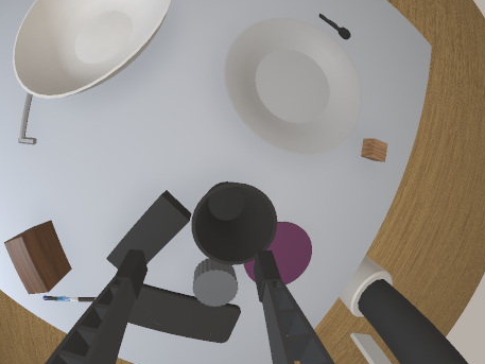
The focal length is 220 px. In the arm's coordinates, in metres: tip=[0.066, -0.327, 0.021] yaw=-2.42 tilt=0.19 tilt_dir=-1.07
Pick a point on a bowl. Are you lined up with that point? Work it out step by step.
Bowl: at (91, 23)
Spot straight below the gripper: (202, 215)
Gap right in the image ≈ -0.143 m
Gap up in the image ≈ 0.240 m
Image right, in the arm's axes = (cos(yaw), sin(yaw)) = (cos(-2.42), sin(-2.42)) = (-0.751, -0.661)
Image up, in the arm's axes = (-sin(yaw), cos(yaw)) = (0.661, -0.751)
Move = gap right · image right + gap up · image up = -0.143 · (-0.751, -0.661) + 0.240 · (0.661, -0.751) = (0.266, -0.086) m
Goal = tip + move = (0.066, -0.327) + (0.266, -0.086) = (0.332, -0.413) m
Length of the move = √(0.266² + (-0.086)²) = 0.280 m
Lined up (within 0.02 m)? 0.280 ≥ 0.02, so no
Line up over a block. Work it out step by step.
Block: at (153, 229)
Spot straight below the gripper: (202, 215)
Gap right in the image ≈ -0.052 m
Gap up in the image ≈ -0.020 m
Image right, in the arm's axes = (cos(yaw), sin(yaw)) = (cos(-2.42), sin(-2.42)) = (-0.751, -0.661)
Image up, in the arm's axes = (-sin(yaw), cos(yaw)) = (0.661, -0.751)
Move = gap right · image right + gap up · image up = -0.052 · (-0.751, -0.661) + (-0.020) · (0.661, -0.751) = (0.026, 0.049) m
Goal = tip + move = (0.066, -0.327) + (0.026, 0.049) = (0.092, -0.278) m
Length of the move = √(0.026² + 0.049²) = 0.055 m
Lined up to begin with (within 0.02 m)? 0.055 ≥ 0.02, so no
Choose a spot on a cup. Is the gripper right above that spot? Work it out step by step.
Cup: at (234, 223)
Spot straight below the gripper: (202, 215)
Gap right in the image ≈ 0.033 m
Gap up in the image ≈ -0.018 m
Image right, in the arm's axes = (cos(yaw), sin(yaw)) = (cos(-2.42), sin(-2.42)) = (-0.751, -0.661)
Image up, in the arm's axes = (-sin(yaw), cos(yaw)) = (0.661, -0.751)
Move = gap right · image right + gap up · image up = 0.033 · (-0.751, -0.661) + (-0.018) · (0.661, -0.751) = (-0.037, -0.008) m
Goal = tip + move = (0.066, -0.327) + (-0.037, -0.008) = (0.029, -0.335) m
Length of the move = √((-0.037)² + (-0.008)²) = 0.038 m
Lined up (within 0.02 m)? 0.038 ≥ 0.02, so no
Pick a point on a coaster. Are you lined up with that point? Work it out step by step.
Coaster: at (288, 252)
Spot straight below the gripper: (202, 215)
Gap right in the image ≈ 0.103 m
Gap up in the image ≈ -0.061 m
Image right, in the arm's axes = (cos(yaw), sin(yaw)) = (cos(-2.42), sin(-2.42)) = (-0.751, -0.661)
Image up, in the arm's axes = (-sin(yaw), cos(yaw)) = (0.661, -0.751)
Move = gap right · image right + gap up · image up = 0.103 · (-0.751, -0.661) + (-0.061) · (0.661, -0.751) = (-0.118, -0.022) m
Goal = tip + move = (0.066, -0.327) + (-0.118, -0.022) = (-0.052, -0.349) m
Length of the move = √((-0.118)² + (-0.022)²) = 0.120 m
Lined up (within 0.02 m)? 0.120 ≥ 0.02, so no
